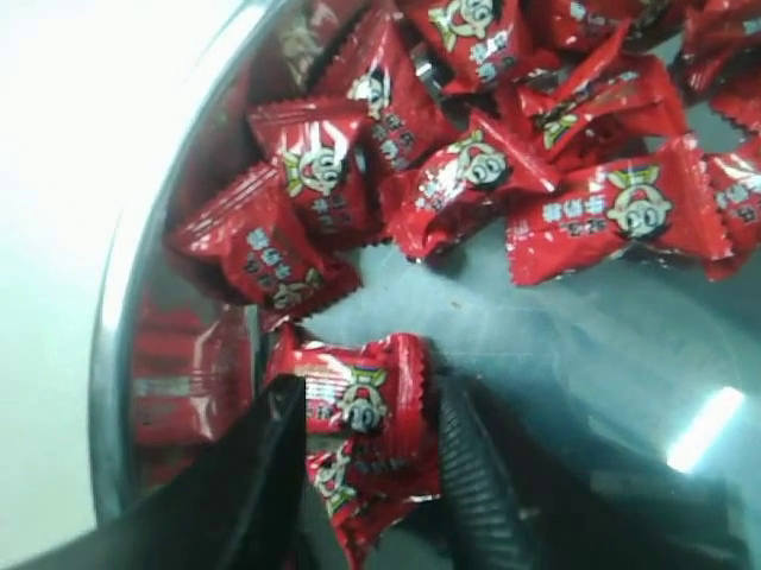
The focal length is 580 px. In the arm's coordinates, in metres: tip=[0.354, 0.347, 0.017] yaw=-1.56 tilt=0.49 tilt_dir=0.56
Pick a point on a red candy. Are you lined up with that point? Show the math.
Red candy: at (357, 386)
Where the gripper would land: (392, 403)
Gap right in the picture ≈ -0.009 m
Gap up in the picture ≈ 0.003 m
Picture right, in the arm's axes = (cos(yaw), sin(yaw)) = (cos(-1.56), sin(-1.56)) = (0.011, -1.000)
Picture up, in the arm's axes = (-sin(yaw), cos(yaw)) = (1.000, 0.011)
Move = gap right · picture right + gap up · picture up = -0.009 · (0.011, -1.000) + 0.003 · (1.000, 0.011) = (0.003, 0.009) m
New position = tip + move = (0.354, 0.347) + (0.003, 0.009) = (0.357, 0.356) m
Distance to move = √(0.003² + 0.009²) = 0.009 m
Lined up (within 0.02 m)? 0.009 < 0.02, so yes
